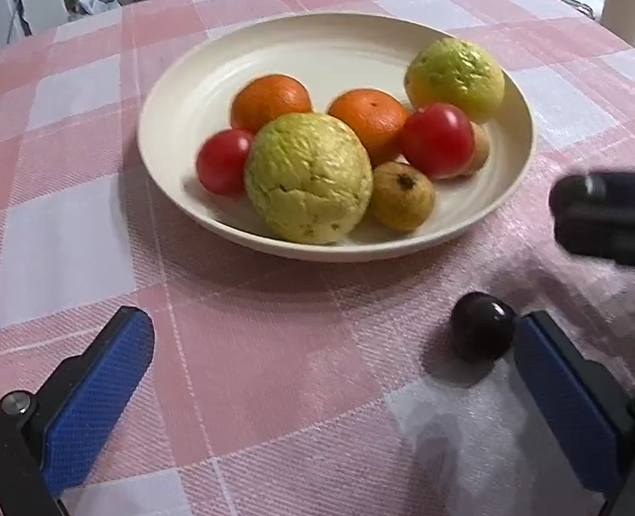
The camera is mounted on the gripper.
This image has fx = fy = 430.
Q1. Give me the depth of the plate at (177, 97). Use centimetres. Format: JSON
A1. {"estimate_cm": 25.5}

Q2. Give me the depth of point (498, 260). Use centimetres. Format: JSON
A2. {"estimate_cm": 20.0}

Q3. Give me the depth of point (491, 348). Use centimetres. Format: JSON
A3. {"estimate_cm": 15.5}

